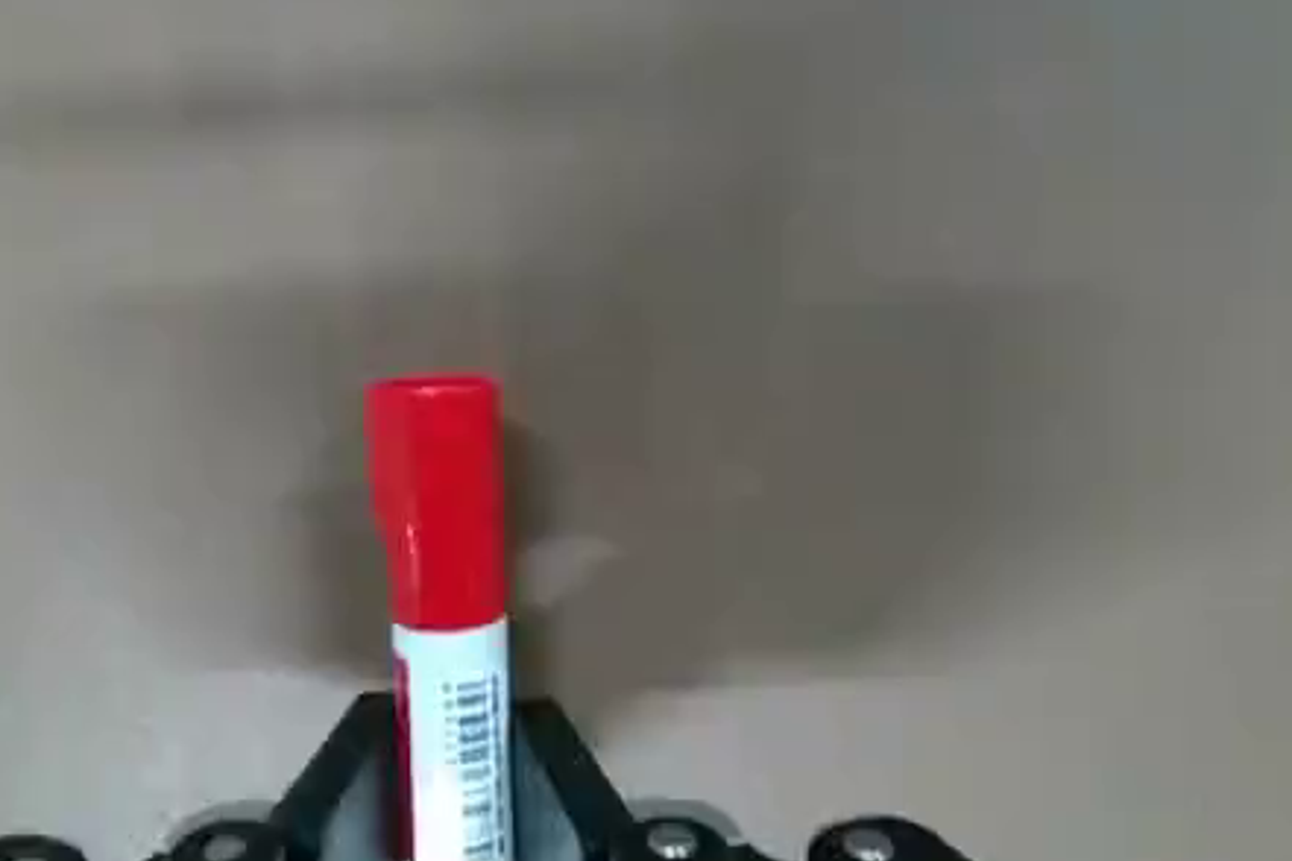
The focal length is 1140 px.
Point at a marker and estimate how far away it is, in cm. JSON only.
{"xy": [432, 429], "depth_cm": 13.6}
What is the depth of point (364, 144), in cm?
15.6
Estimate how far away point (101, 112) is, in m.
0.16
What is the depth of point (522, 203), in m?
0.16
